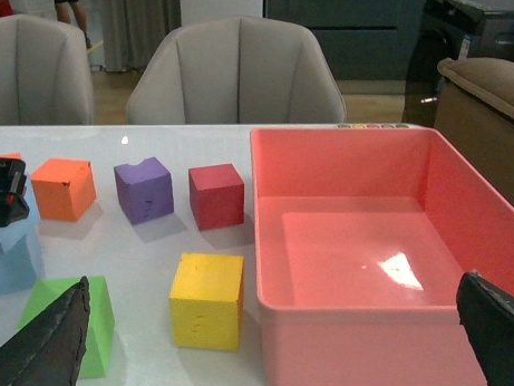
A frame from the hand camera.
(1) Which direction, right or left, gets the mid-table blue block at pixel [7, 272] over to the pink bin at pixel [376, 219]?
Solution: right
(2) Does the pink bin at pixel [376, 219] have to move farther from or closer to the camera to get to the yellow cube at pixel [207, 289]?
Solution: closer
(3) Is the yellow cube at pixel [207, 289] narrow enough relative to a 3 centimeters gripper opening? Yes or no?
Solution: No.
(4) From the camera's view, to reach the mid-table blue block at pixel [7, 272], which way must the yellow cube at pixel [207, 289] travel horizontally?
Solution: left
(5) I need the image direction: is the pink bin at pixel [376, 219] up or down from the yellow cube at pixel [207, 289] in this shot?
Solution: up
